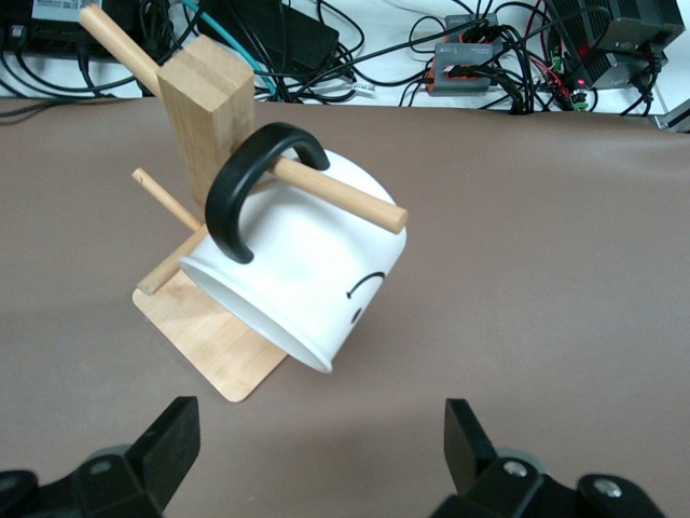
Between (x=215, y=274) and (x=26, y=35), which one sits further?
(x=26, y=35)

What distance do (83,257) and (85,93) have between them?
216mm

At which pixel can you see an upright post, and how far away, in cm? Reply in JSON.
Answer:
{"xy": [205, 108], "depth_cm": 14.7}

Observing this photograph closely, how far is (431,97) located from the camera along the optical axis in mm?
625

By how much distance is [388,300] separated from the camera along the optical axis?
1.635 feet

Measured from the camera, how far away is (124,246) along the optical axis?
0.457 metres

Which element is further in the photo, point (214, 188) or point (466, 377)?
point (466, 377)

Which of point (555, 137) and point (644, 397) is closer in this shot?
point (644, 397)

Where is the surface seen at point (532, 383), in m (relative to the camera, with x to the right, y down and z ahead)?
(0.221, 0.144, 0.500)

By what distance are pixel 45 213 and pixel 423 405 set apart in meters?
0.465

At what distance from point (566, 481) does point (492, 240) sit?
297 millimetres

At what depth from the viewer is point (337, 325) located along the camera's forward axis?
19.8 centimetres

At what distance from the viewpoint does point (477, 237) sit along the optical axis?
1.806ft

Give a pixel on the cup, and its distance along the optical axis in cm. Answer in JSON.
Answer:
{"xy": [301, 270], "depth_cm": 18.5}

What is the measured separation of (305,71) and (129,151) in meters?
0.248

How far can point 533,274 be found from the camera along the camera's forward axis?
550mm

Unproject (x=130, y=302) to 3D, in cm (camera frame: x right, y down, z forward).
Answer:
(-23.0, 4.1, 44.0)

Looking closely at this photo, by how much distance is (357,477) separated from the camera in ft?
1.407

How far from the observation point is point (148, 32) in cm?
52.8
